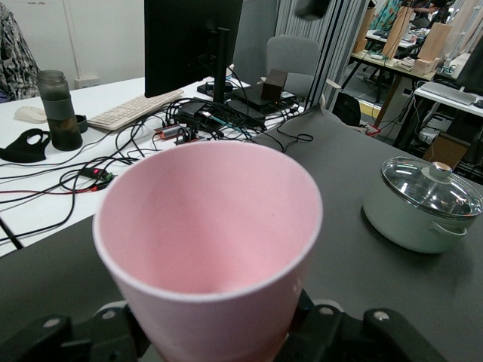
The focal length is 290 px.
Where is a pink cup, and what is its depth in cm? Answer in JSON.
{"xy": [207, 229], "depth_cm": 14.9}
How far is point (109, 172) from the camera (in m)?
0.793
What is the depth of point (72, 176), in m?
0.764
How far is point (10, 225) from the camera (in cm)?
61.9
